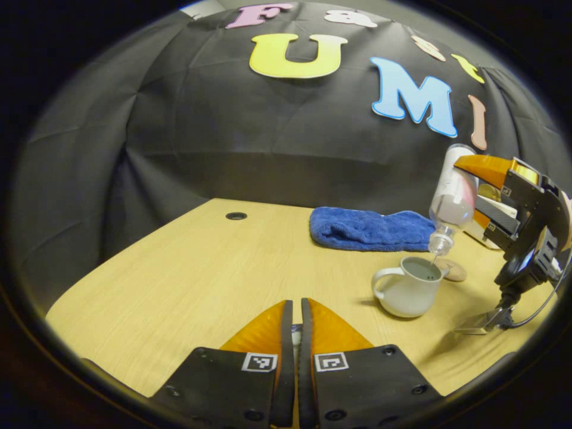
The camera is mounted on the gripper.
Prompt: Out of the point at x=409, y=290 and pixel x=176, y=239, which is closer in?
Response: point at x=409, y=290

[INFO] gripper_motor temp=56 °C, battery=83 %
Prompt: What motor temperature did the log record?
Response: The log recorded a gripper motor temperature of 56 °C.

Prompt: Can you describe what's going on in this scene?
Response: A gripper on the right holds a clear bottle tipped over a white mug on a light wooden table. A blue cloth lies toward the back, and a dark backdrop behind it is decorated with colourful letters. Another gripper with orange fingers is in the foreground.

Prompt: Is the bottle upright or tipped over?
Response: Tipped, with its neck pointing down.

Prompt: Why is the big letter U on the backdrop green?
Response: It's yellow, not green.

